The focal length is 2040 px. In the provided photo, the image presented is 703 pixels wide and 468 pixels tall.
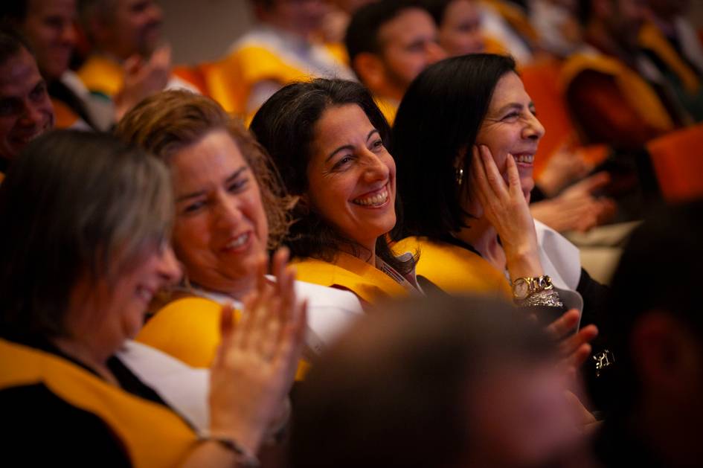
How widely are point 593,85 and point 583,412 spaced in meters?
5.78

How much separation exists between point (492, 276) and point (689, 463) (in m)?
2.63

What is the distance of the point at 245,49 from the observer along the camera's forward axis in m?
8.41

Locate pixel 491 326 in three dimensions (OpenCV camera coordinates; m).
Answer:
(0.13, 0.08, 1.83)

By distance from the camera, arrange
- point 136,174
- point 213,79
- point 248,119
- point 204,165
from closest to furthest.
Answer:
1. point 136,174
2. point 204,165
3. point 248,119
4. point 213,79

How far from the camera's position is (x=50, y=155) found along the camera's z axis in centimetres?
287

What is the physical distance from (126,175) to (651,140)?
22.1ft

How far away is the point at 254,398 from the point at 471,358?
1.01 m

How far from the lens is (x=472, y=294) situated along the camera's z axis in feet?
6.55

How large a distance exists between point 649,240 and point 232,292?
64.0 inches

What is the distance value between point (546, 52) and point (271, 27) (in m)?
2.87

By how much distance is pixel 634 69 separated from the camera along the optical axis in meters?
10.0

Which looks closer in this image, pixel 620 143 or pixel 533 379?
pixel 533 379

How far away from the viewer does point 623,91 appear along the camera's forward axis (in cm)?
963

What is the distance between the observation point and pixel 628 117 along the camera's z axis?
373 inches

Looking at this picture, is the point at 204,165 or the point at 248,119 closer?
the point at 204,165

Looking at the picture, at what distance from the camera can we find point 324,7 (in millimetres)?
9219

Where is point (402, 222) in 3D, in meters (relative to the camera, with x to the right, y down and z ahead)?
(0.12, -0.03, 4.87)

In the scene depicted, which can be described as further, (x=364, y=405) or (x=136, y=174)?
(x=136, y=174)

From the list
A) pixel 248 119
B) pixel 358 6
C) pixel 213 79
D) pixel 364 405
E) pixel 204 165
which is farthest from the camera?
pixel 358 6

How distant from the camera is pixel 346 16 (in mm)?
10625

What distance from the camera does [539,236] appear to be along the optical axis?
5090 mm

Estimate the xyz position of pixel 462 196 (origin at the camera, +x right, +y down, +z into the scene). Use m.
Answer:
(0.26, -0.09, 4.84)
